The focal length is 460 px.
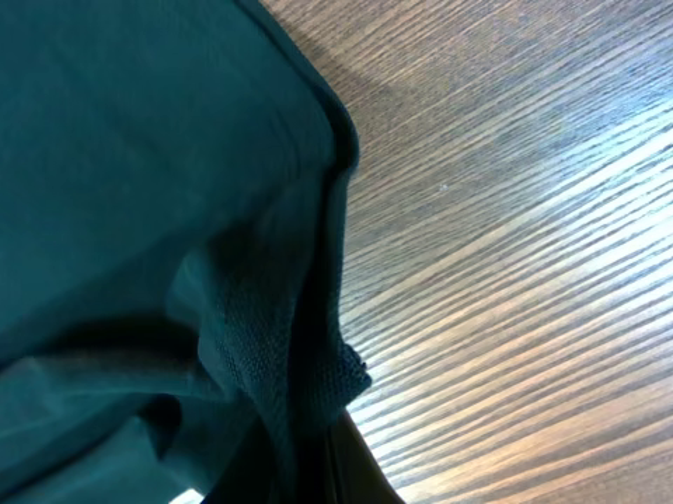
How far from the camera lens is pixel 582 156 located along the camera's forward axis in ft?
0.57

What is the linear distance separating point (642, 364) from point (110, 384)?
0.791 feet

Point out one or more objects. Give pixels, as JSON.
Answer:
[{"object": "hem", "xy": [285, 366]}]

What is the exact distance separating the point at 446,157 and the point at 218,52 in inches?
3.61

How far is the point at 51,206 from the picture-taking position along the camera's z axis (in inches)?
7.11

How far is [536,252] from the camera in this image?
0.617ft

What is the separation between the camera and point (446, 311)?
0.654 feet

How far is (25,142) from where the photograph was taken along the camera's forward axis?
170 millimetres

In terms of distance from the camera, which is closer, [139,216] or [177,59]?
[177,59]

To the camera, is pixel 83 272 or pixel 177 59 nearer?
pixel 177 59

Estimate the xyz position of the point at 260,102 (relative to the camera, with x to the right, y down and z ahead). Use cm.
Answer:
(-2.8, -5.5, 16.6)

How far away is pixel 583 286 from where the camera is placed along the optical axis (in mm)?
194

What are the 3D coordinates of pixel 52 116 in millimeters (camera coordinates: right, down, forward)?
(-109, -52, 166)

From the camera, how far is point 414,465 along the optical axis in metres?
0.23

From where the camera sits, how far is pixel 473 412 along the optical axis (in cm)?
22.1

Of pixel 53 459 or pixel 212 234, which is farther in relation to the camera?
pixel 53 459

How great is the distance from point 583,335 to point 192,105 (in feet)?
0.62

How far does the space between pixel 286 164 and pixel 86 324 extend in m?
0.12
